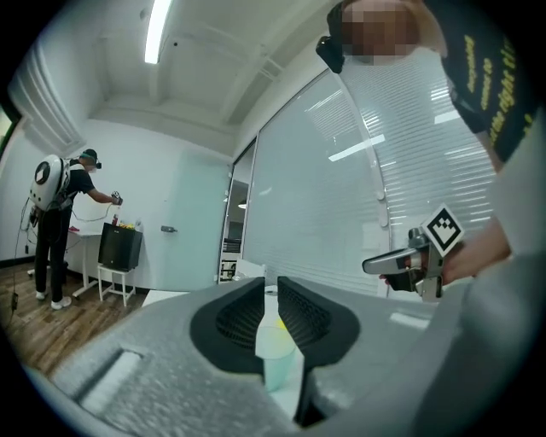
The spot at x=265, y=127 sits 141.1 cm from the camera.
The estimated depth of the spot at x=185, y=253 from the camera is 167.8 cm.
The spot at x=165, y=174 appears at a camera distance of 162.0 cm.
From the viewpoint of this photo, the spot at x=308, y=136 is 79.6 cm away.
